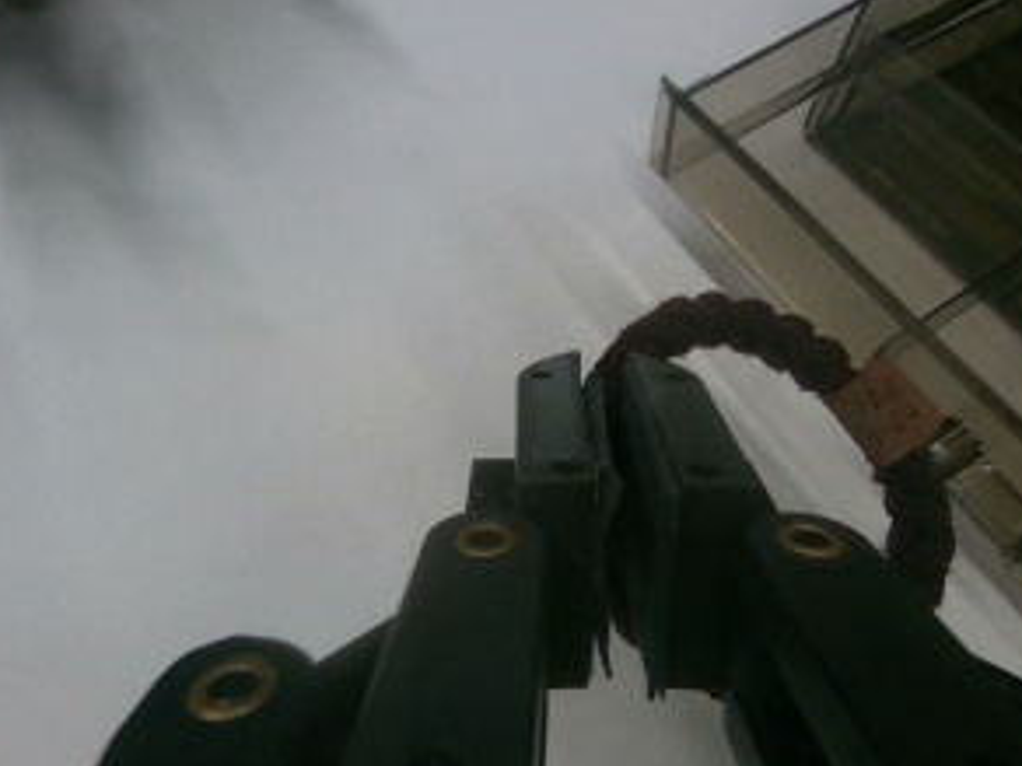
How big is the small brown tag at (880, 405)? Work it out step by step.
True span: about 1.1 cm
Edges: (859, 378), (915, 449)
Span in the image = sqrt((915 - 859)^2 + (449 - 378)^2) = 90 px
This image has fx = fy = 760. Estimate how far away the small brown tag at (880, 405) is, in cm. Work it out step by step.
Distance from the camera = focal length * true span / span in the image = 760 * 1.1 / 90 = 9.3 cm
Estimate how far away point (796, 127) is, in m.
0.255
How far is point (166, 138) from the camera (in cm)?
24.4
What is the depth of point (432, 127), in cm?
25.0
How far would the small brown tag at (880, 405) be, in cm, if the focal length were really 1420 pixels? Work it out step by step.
Distance from the camera = focal length * true span / span in the image = 1420 * 1.1 / 90 = 17.4 cm
